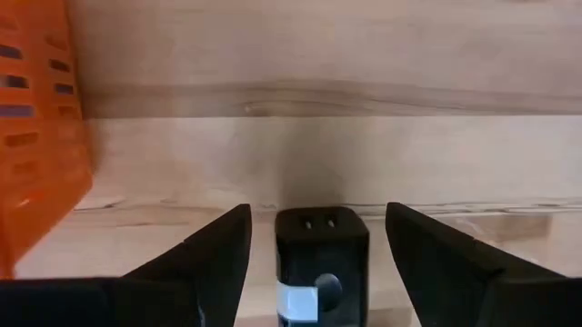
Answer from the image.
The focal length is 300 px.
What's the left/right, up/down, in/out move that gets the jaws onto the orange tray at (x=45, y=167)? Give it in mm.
The orange tray is 82 millimeters left, 26 millimeters up and 19 millimeters back.

